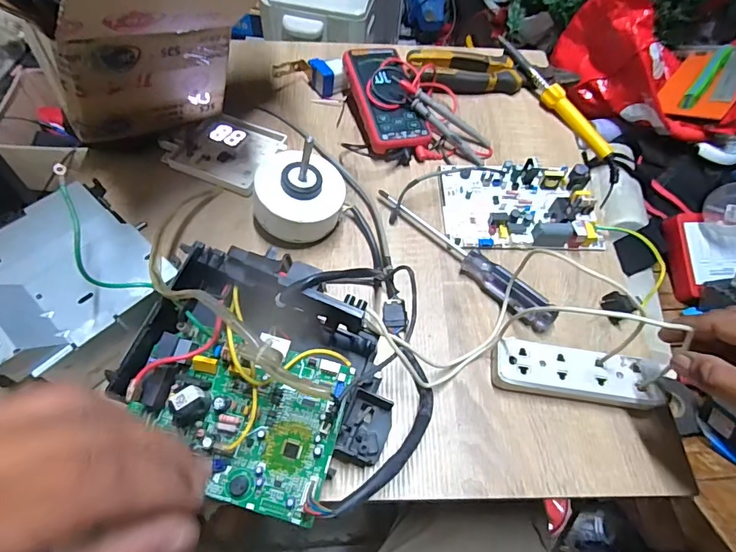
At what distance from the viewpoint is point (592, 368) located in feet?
1.313

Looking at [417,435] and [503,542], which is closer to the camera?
[417,435]

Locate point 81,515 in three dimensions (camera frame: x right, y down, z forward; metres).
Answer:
(-0.090, 0.076, 0.142)

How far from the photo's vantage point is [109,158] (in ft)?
1.686

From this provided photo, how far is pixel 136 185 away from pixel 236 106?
0.538 ft

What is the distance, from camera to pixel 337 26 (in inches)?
41.67

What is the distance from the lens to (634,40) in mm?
842

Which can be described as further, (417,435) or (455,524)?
(455,524)

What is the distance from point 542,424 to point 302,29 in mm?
1029

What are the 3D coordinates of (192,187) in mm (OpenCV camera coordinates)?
(-194, -98, 497)

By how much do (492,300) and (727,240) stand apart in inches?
26.18

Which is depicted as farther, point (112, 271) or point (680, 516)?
point (680, 516)

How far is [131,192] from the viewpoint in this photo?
49.9cm

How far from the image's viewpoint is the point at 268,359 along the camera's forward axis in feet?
0.976

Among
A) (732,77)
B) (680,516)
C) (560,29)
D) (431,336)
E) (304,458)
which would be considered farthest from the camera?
(560,29)

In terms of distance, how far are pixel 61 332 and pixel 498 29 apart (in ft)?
4.249

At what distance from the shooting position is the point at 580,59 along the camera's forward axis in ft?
3.225

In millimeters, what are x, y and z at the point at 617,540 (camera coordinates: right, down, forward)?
(509, 539, 917)

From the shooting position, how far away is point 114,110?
1.467 feet

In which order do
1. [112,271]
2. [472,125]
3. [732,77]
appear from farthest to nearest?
[732,77] → [472,125] → [112,271]

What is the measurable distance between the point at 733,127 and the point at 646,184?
185 mm

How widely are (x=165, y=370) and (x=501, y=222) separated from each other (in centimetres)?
35.6

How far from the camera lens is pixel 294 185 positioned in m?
0.436
